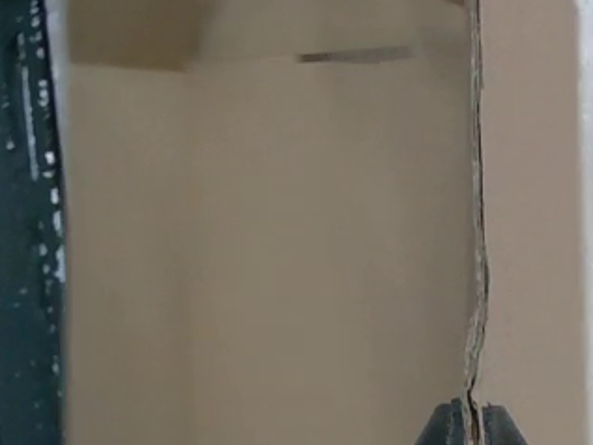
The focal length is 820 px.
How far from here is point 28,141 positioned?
469mm

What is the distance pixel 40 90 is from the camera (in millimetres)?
475

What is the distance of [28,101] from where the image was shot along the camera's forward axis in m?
0.474

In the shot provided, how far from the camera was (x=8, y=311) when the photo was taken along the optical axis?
455mm
